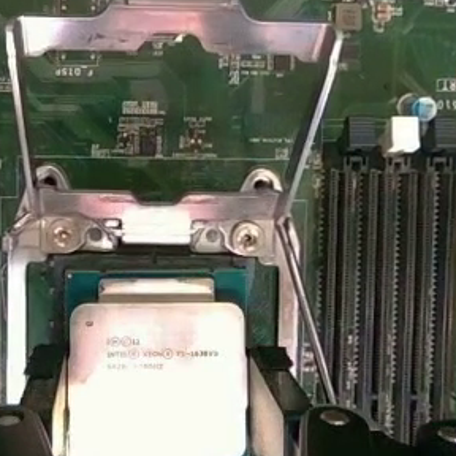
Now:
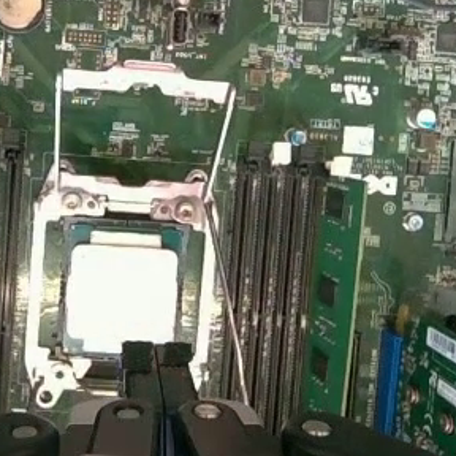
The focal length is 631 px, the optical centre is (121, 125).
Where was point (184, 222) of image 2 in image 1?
[246, 254]
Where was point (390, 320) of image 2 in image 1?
out of view
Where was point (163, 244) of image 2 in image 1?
[217, 292]
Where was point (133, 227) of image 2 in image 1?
[166, 267]
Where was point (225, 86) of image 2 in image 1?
[299, 33]
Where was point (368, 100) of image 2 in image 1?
out of view
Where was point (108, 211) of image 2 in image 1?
[123, 243]
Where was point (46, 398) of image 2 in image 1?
out of view
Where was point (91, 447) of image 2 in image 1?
on the gripper
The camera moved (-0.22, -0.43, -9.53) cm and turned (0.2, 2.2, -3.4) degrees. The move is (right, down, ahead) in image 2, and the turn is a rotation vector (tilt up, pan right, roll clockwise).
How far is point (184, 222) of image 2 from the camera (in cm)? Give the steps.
Same point in image 1: (246, 254)
Lens distortion: small
Without the rotation = (246, 254) rotated by (-0.2, -2.2, 3.4) degrees = (213, 262)
Shift in y = 262 - 222 = 40 px
Pixels from centre = 262 - 125 = 137 px
Depth = (focal length × move down - pixels from centre × move ahead) / shift = (631 × (-0.43) - 137 × (-9.53)) / 40 = (-271.33 - (-1305.61)) / 40 = 1034.28 / 40 = 25.9 cm
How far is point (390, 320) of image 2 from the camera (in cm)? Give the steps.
Same point in image 1: out of view, so can't triangulate
Depth by eye ≈ 26.5 cm
